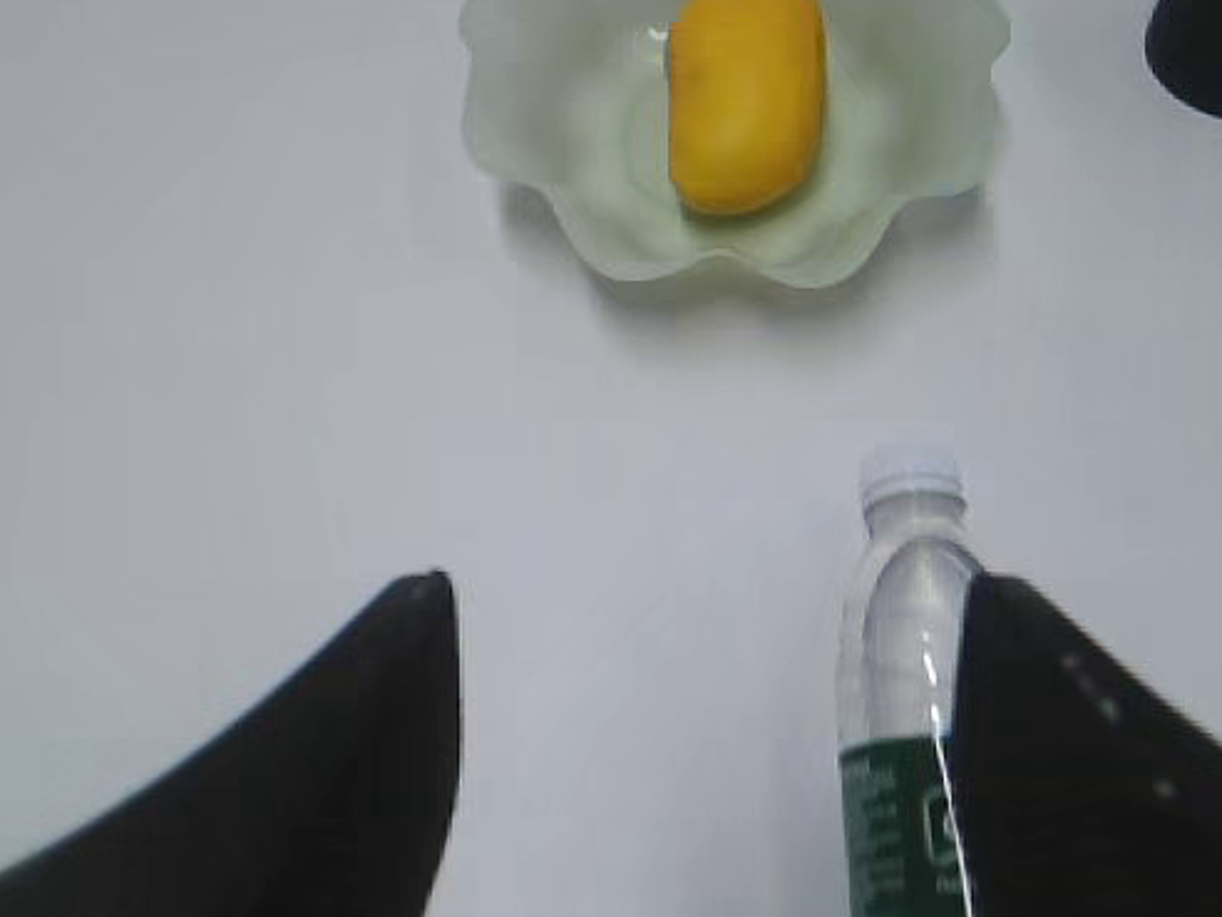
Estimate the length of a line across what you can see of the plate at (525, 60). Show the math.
Actual size: about 19.8 cm
Opposite edges: (471, 65), (994, 87)
Size in pixels = sqrt((994 - 471)^2 + (87 - 65)^2) = 523 px
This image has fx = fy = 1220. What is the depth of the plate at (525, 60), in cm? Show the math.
Depth = focal length * actual size / size in pixels = 1220 * 19.8 / 523 = 46.2 cm
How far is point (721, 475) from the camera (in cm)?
43.2
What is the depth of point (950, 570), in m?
0.381
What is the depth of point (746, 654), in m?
0.398
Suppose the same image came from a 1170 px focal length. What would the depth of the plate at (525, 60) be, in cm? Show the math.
Depth = focal length * actual size / size in pixels = 1170 * 19.8 / 523 = 44.3 cm
